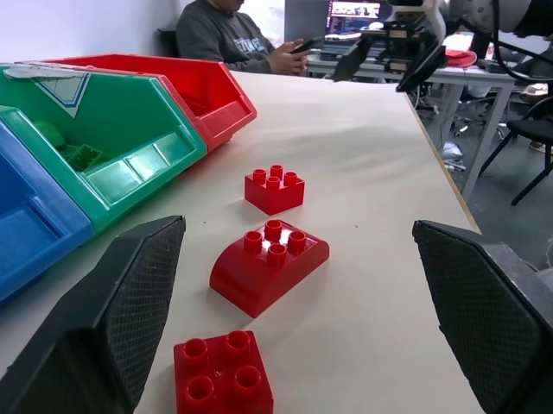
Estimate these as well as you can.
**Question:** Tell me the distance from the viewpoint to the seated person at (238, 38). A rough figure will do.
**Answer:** 124 centimetres

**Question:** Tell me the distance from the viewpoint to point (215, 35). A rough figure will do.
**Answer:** 115 centimetres

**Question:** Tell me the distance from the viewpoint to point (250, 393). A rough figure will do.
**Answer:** 11 centimetres

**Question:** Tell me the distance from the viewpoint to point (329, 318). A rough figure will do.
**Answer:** 16 centimetres

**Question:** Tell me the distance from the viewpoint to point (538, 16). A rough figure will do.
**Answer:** 35 centimetres

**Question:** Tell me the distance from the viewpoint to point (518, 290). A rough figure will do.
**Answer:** 6 centimetres

